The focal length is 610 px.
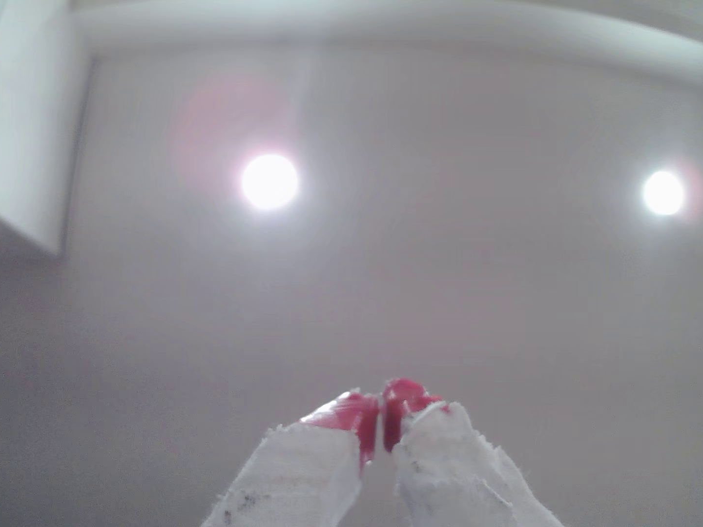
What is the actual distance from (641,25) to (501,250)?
1.726 feet

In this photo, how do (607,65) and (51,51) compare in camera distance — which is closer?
(51,51)

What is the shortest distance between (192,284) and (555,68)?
76.3cm

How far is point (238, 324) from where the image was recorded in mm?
905

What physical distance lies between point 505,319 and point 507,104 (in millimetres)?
381

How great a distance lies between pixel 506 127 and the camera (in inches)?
39.15

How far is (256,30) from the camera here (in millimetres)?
966

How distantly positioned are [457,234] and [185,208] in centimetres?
43.7

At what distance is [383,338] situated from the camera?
0.91 metres

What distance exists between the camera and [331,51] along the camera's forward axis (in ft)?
3.32

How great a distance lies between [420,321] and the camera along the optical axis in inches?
36.05

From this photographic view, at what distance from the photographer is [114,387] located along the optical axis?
87.6cm

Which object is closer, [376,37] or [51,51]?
[51,51]

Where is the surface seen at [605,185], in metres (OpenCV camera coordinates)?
(0.455, -0.142, 0.981)

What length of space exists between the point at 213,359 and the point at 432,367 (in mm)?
333

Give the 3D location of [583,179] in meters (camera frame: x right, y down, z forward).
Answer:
(0.409, -0.150, 0.981)

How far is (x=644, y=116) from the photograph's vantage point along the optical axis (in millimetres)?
1020

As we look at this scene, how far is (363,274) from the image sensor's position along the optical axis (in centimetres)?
92.9

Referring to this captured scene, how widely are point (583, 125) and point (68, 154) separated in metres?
0.90

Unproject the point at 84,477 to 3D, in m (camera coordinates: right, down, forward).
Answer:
(-0.432, 0.348, 0.839)
